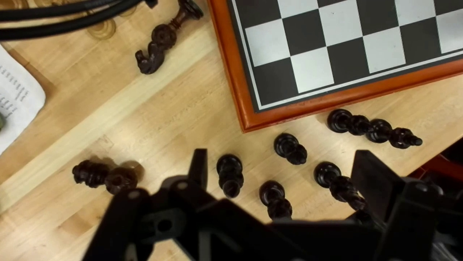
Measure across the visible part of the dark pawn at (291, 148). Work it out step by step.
True size: about 2.2 cm
Opposite edges: (283, 157), (298, 142)
Apparent size = sqrt((298 - 283)^2 + (157 - 142)^2) = 21 px
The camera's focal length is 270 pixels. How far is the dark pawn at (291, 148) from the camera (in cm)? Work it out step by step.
Depth = focal length * true size / apparent size = 270 * 2.2 / 21 = 28.3 cm
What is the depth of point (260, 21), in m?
0.275
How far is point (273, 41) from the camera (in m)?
0.279
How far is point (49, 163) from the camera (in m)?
0.312
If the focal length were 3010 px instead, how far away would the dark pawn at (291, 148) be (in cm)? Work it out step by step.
Depth = focal length * true size / apparent size = 3010 * 2.2 / 21 = 315.3 cm
